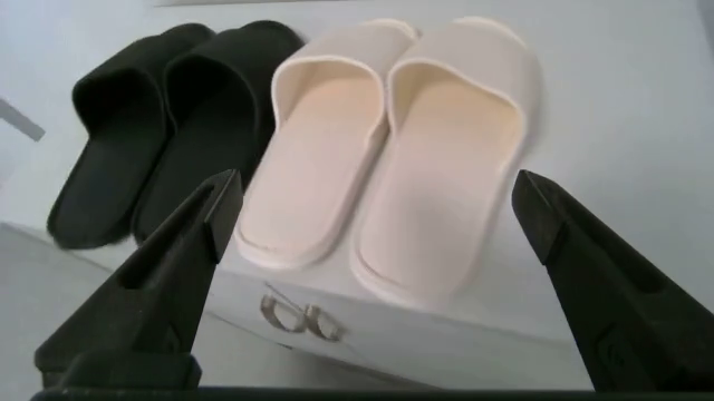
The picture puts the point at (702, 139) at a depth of 24.8 cm.
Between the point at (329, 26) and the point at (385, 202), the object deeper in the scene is the point at (329, 26).
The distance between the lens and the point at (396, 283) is 22.7 cm.
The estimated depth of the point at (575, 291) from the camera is 9.1 cm.
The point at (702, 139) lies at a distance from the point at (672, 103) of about 3.6 cm.
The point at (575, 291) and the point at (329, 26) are 37.6 cm apart.
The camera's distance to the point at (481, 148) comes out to 27.1 cm.
